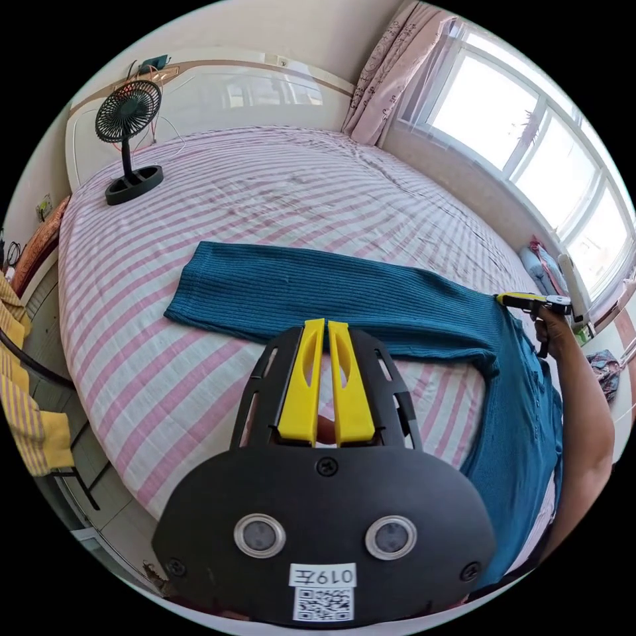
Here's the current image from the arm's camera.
Measured from the camera, pixel (200, 352) is 0.19 m away.
From pixel (200, 352) to pixel (359, 228) it is 0.42 m.
As far as I can tell, pixel (418, 288) is 0.34 m from the camera.
The direct distance between pixel (387, 305) and pixel (399, 207) works out to 0.54 m.
